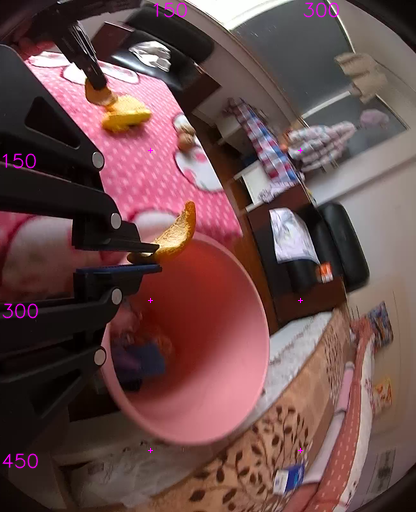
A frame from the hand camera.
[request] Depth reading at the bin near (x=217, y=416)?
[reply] The estimated depth of the bin near (x=217, y=416) from the camera is 17 centimetres.
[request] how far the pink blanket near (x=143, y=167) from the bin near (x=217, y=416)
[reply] Between the pink blanket near (x=143, y=167) and the bin near (x=217, y=416), the distance is 34 centimetres.
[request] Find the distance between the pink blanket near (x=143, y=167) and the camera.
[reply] The pink blanket near (x=143, y=167) lies at roughly 25 centimetres from the camera.
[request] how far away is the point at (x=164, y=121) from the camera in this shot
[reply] The camera sees the point at (x=164, y=121) at a depth of 34 centimetres.
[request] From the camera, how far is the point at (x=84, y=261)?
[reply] Seen from the camera, the point at (x=84, y=261) lies at a depth of 17 centimetres.
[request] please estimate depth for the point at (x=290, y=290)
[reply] The point at (x=290, y=290) appears at a camera distance of 128 centimetres.
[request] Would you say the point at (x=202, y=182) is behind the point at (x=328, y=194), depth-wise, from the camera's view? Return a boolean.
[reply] False
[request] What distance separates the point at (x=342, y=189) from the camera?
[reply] The point at (x=342, y=189) sits 153 centimetres from the camera.
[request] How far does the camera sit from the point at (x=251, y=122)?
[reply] The distance from the camera to the point at (x=251, y=122) is 156 centimetres.
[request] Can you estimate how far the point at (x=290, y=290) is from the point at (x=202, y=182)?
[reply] The segment joining the point at (x=202, y=182) and the point at (x=290, y=290) has a length of 118 centimetres.
